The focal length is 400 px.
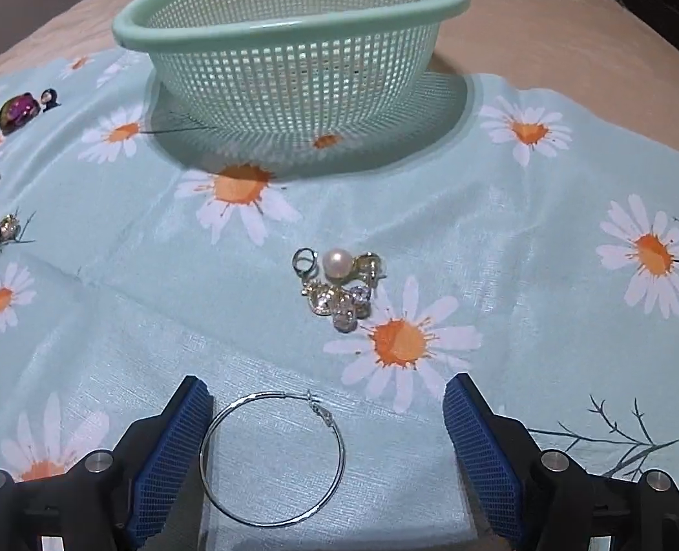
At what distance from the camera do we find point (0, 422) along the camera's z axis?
0.327ft

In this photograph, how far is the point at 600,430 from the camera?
0.345 feet

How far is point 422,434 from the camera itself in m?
0.111

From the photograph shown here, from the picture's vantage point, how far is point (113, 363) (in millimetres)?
121

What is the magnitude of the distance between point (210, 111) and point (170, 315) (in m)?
0.112

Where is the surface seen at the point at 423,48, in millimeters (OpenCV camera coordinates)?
(44, -115, 175)

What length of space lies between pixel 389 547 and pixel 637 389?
10.4cm

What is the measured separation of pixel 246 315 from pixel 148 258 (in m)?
0.054

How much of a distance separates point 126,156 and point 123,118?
49mm

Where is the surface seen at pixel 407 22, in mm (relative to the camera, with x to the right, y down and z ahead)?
(29, -102, 136)

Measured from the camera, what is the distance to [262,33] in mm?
126

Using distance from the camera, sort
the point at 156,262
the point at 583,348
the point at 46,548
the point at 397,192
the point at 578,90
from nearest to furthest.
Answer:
the point at 46,548, the point at 583,348, the point at 156,262, the point at 397,192, the point at 578,90

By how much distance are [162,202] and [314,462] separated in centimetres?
13.5

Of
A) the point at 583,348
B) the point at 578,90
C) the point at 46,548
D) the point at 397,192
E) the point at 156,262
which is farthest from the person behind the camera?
the point at 578,90

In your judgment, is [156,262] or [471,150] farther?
[471,150]

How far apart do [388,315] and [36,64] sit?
1.852 feet

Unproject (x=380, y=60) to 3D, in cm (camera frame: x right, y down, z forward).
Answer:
(1.9, -9.6, 15.9)

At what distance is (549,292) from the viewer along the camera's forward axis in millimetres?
139

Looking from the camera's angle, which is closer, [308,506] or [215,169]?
[308,506]

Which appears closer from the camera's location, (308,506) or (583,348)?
(308,506)

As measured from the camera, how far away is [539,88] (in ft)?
0.726

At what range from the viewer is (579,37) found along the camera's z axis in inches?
13.51

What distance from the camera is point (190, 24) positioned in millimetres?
234
